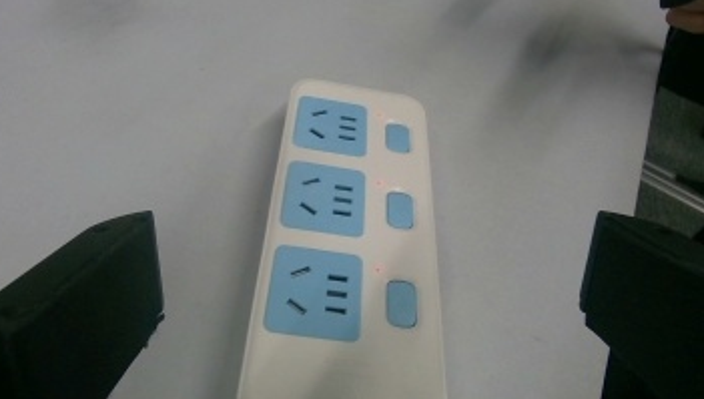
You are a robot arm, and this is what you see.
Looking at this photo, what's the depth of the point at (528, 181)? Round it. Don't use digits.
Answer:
twenty-five centimetres
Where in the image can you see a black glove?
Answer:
no black glove visible
